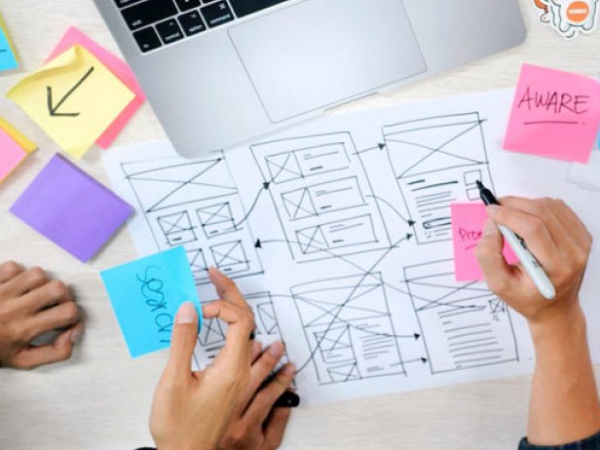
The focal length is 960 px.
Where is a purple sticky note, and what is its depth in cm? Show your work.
Location: (71, 208)
Edge pixels: (27, 187), (116, 231)
Size in the image = √((116 − 27)² + (231 − 187)²) = 99 px
Physical size ≈ 8.4 cm
Depth = focal length × physical size ÷ size in the image = 960 × 8.4 ÷ 99 = 81.5 cm
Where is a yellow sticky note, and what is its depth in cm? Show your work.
Location: (72, 98)
Edge pixels: (9, 92), (128, 104)
Size in the image = √((128 − 9)² + (104 − 92)²) = 120 px
Physical size ≈ 9.8 cm
Depth = focal length × physical size ÷ size in the image = 960 × 9.8 ÷ 120 = 78.4 cm
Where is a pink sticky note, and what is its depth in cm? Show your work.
Location: (115, 69)
Edge pixels: (72, 26), (129, 120)
Size in the image = √((129 − 72)² + (120 − 26)²) = 110 px
Physical size ≈ 8.9 cm
Depth = focal length × physical size ÷ size in the image = 960 × 8.9 ÷ 110 = 77.7 cm
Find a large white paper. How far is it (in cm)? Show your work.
Location: (355, 242)
Edge pixels: (117, 191), (596, 226)
Size in the image = √((596 − 117)² + (226 − 191)²) = 480 px
Physical size ≈ 40.8 cm
Depth = focal length × physical size ÷ size in the image = 960 × 40.8 ÷ 480 = 81.6 cm
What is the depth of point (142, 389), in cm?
87.1
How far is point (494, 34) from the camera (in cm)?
75.3
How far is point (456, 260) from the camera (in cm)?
81.3
